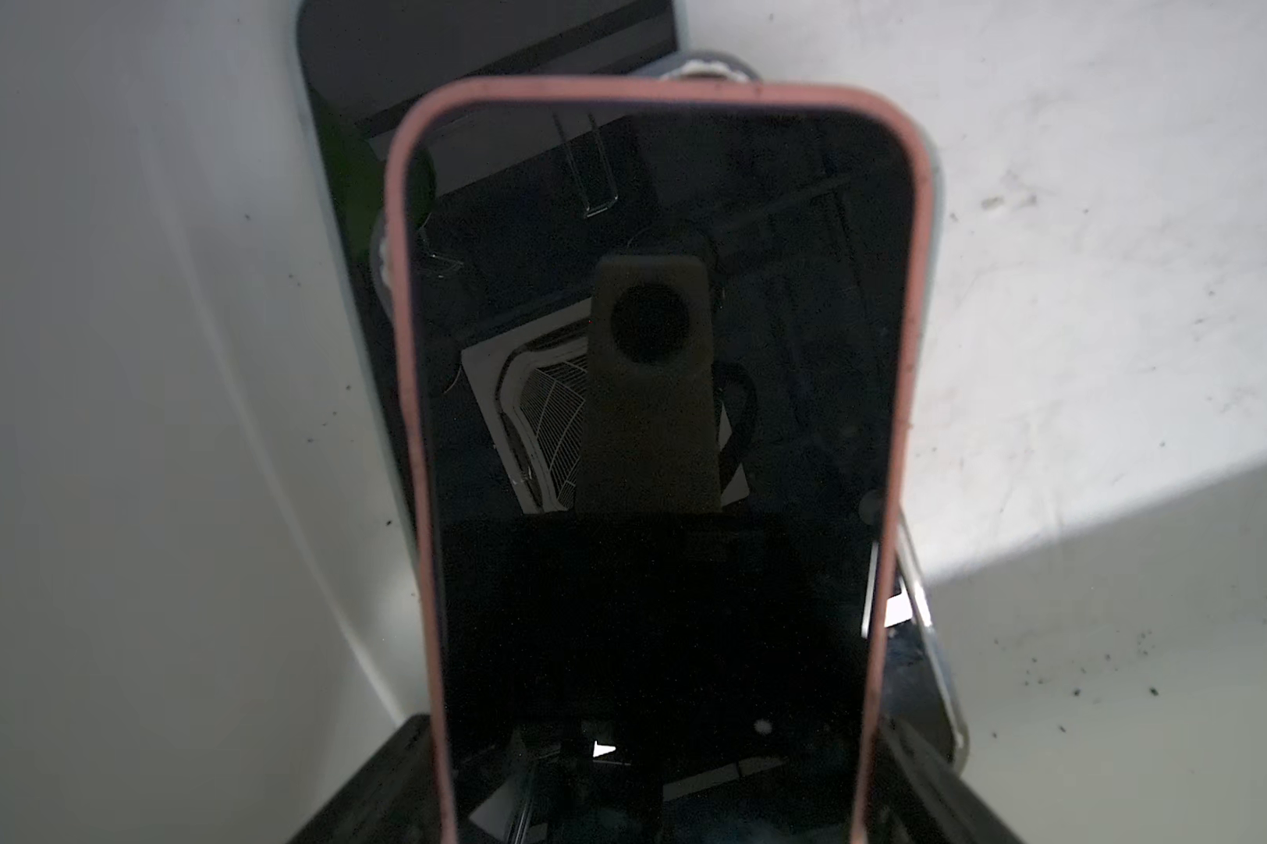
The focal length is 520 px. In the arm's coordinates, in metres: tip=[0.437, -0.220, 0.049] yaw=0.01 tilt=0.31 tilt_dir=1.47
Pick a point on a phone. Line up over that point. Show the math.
Phone: at (697, 768)
Where the gripper would land: (657, 750)
Gap right in the picture ≈ 0.006 m
Gap up in the picture ≈ 0.005 m (measured parallel to the ground, though from here the point appears below the landing spot)
Picture right, in the arm's axes = (cos(yaw), sin(yaw)) = (cos(0.01), sin(0.01)) = (1.000, 0.010)
Picture up, in the arm's axes = (-sin(yaw), cos(yaw)) = (-0.010, 1.000)
Move = gap right × picture right + gap up × picture up = 0.006 × (1.000, 0.010) + 0.005 × (-0.010, 1.000) = (0.006, 0.005) m
Goal = tip + move = (0.437, -0.220) + (0.006, 0.005) = (0.443, -0.215) m
Distance to move = √(0.006² + 0.005²) = 0.008 m
Lined up to begin with (within 0.02 m)? 0.008 < 0.02, so yes
